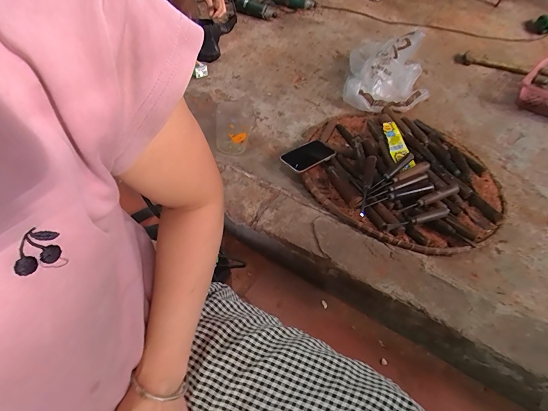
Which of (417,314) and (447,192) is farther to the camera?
(447,192)

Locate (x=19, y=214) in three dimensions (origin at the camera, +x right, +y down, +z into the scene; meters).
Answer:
(-0.113, 0.004, 0.136)

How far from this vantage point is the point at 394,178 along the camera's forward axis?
2.397 ft

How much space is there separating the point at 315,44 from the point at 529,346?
111.3 cm

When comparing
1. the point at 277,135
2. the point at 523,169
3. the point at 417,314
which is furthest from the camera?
the point at 523,169

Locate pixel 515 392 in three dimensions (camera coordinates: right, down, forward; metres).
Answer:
(0.414, 0.321, 0.527)

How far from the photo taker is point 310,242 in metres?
0.60

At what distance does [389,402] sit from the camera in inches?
12.96

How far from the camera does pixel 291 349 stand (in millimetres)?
368

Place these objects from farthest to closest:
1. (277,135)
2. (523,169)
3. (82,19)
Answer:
(523,169) → (277,135) → (82,19)

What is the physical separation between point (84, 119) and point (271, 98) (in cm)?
86.2

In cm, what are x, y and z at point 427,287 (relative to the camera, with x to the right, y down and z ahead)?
(28.0, 15.0, 56.0)

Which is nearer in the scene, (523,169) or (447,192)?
(447,192)

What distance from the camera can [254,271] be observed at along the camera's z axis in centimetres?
65.6

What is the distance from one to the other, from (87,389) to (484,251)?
0.76 meters

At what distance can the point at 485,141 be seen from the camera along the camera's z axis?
3.293 feet

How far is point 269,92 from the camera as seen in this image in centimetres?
96.6

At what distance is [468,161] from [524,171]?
8.34 inches

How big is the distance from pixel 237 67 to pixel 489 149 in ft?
2.88

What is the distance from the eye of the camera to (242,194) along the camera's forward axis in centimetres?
67.3

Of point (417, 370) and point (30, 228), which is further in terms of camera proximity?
point (417, 370)

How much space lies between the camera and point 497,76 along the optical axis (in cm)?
149.8

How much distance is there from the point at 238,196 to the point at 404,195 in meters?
0.38
